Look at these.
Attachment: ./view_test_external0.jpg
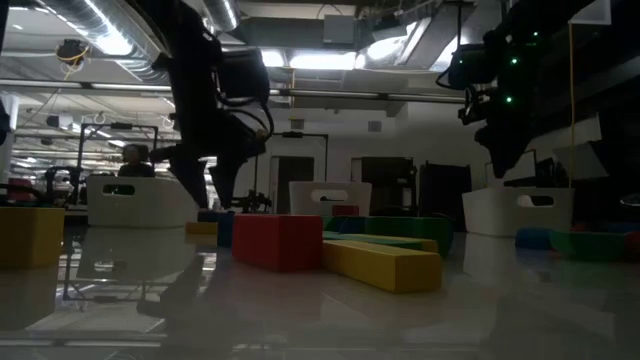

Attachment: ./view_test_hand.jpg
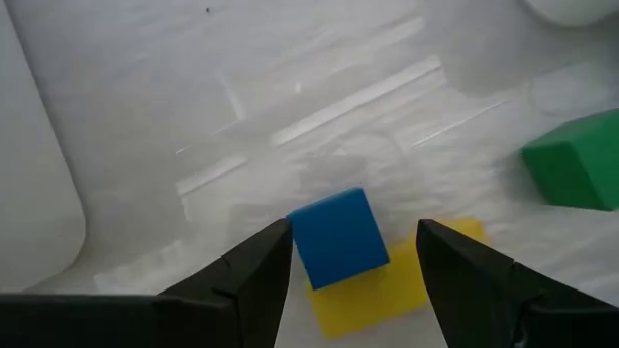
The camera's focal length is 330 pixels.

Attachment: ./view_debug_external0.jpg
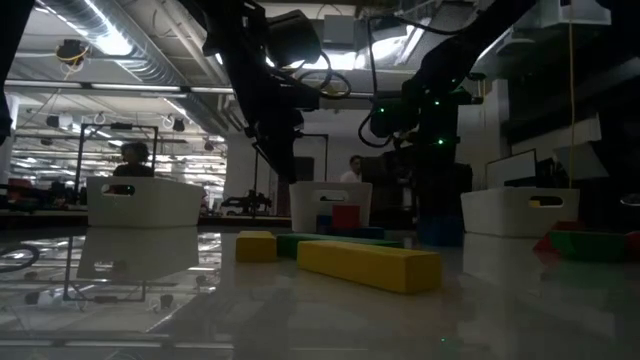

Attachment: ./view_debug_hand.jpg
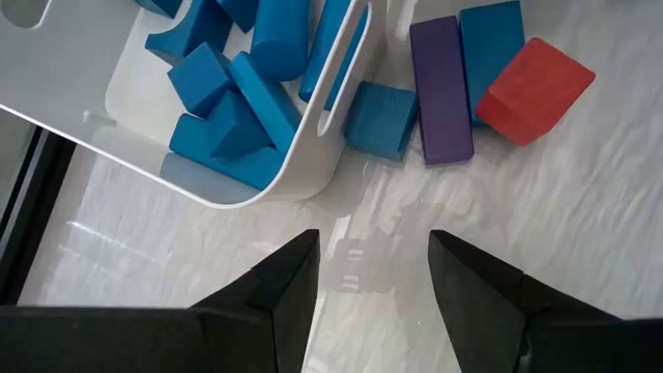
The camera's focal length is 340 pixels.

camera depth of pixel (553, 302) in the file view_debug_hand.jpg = 2.4 inches
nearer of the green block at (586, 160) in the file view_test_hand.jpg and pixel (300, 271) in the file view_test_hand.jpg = the green block at (586, 160) in the file view_test_hand.jpg
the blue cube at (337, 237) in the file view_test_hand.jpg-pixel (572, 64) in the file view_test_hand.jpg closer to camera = the blue cube at (337, 237) in the file view_test_hand.jpg
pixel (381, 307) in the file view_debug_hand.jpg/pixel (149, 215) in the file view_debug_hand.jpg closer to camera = pixel (381, 307) in the file view_debug_hand.jpg
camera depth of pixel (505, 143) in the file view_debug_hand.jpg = 7.0 inches
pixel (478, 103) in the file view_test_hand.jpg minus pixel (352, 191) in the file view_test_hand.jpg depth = 1.0 inches
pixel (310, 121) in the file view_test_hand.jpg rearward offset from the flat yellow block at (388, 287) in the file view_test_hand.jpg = 0.8 inches
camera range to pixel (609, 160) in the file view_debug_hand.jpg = 6.5 inches
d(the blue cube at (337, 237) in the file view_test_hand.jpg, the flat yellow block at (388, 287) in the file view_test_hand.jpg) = 1.3 inches
